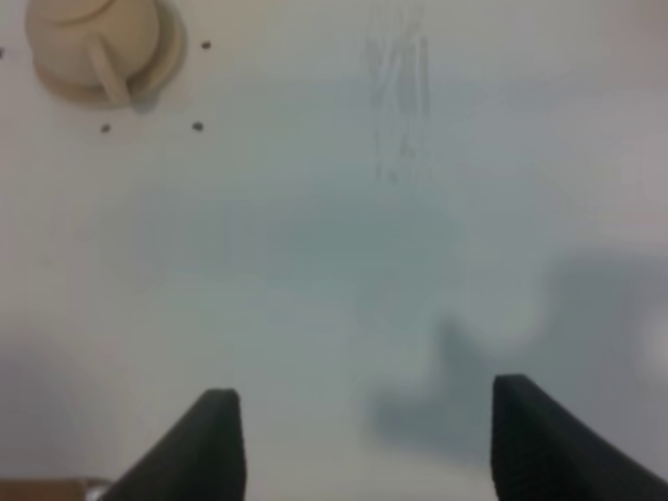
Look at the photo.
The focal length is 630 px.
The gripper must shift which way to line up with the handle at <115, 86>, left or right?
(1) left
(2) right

(1)

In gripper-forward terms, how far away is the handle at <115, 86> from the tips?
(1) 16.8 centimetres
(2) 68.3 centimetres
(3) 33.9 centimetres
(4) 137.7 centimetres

(3)

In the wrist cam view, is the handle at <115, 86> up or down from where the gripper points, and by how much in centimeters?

Up 1.2 centimetres.

